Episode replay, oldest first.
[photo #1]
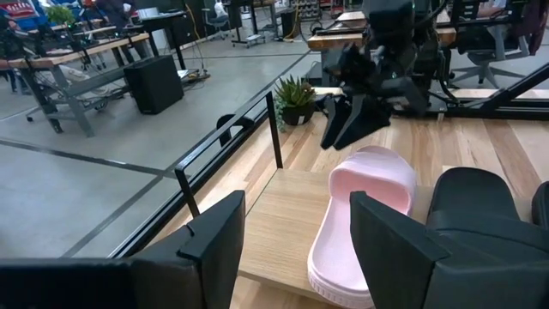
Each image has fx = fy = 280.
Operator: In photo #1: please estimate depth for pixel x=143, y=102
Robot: 351.2 cm.
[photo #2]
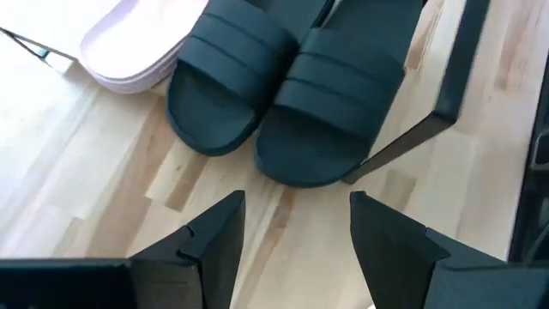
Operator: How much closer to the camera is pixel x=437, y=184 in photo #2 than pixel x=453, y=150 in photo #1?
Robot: 23.4 cm.
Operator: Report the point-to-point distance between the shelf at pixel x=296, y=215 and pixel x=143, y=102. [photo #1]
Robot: 365.8 cm.
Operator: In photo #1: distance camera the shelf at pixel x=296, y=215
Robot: 37.8 cm.
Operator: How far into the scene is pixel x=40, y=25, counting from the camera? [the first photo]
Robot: 296.2 cm.
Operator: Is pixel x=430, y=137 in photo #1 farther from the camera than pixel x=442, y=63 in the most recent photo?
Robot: Yes.
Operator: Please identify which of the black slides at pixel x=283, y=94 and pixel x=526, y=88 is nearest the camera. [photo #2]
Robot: The black slides at pixel x=283, y=94.
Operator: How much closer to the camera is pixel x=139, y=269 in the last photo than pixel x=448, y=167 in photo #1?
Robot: 45.0 cm.
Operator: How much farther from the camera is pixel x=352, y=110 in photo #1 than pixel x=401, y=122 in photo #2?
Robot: 7.8 cm.
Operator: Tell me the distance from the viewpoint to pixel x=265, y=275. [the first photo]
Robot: 30.6 cm.
